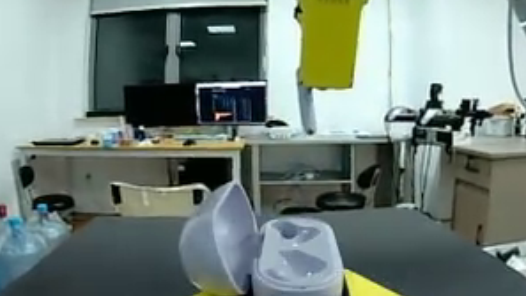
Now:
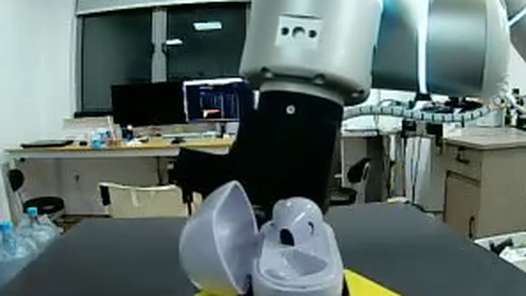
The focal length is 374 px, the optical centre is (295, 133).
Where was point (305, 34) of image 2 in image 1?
moved
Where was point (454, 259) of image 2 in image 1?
[455, 262]
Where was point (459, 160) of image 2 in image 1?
[468, 168]
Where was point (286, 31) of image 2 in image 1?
moved
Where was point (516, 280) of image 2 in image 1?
[518, 285]
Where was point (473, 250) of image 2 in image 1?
[477, 255]
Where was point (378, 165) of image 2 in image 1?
[387, 172]
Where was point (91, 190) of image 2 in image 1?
[102, 189]
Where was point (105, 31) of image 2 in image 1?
[119, 31]
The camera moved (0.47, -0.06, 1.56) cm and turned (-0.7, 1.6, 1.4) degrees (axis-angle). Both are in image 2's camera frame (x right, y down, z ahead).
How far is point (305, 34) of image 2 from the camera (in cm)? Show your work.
Match in image 1: it moved, so can't triangulate
Depth by eye ≈ 22.9 cm
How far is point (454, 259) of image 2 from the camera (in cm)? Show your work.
Match in image 1: (455, 262)
Lens distortion: too large to triangulate
Depth by eye ≈ 45.4 cm
